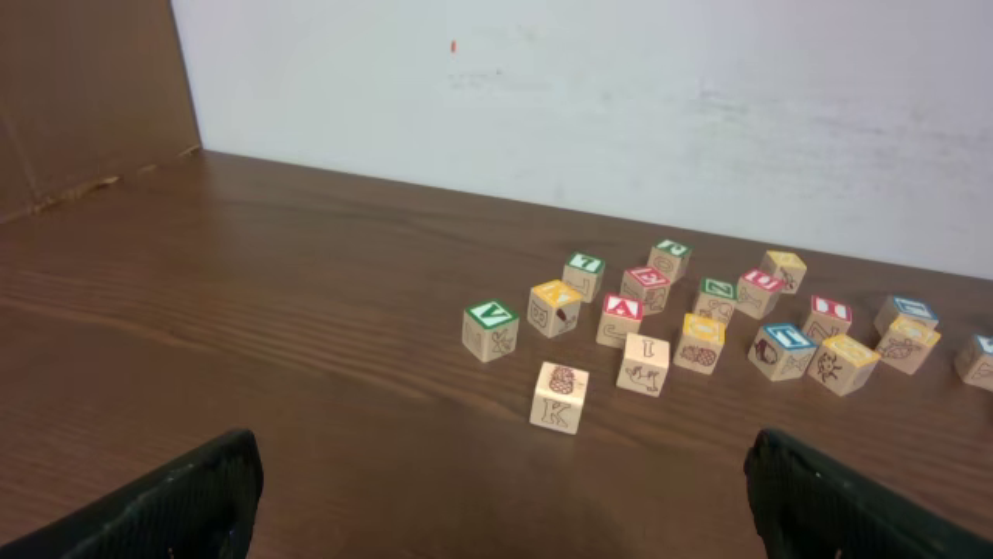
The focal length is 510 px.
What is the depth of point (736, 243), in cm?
58.1
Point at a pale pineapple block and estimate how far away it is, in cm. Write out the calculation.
Pixel: (702, 340)
Opposite edges: (692, 370), (708, 318)
Apparent size = √((708 − 692)² + (370 − 318)²) = 54 px
Real size ≈ 4.1 cm
Depth = focal length × real size / apparent size = 510 × 4.1 / 54 = 38.7 cm
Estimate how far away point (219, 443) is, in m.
0.08
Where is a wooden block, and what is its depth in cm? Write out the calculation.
Pixel: (643, 373)
Opposite edges: (638, 392), (650, 339)
Apparent size = √((650 − 638)² + (392 − 339)²) = 54 px
Real size ≈ 3.8 cm
Depth = focal length × real size / apparent size = 510 × 3.8 / 54 = 35.9 cm
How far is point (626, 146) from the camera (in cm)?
57.3
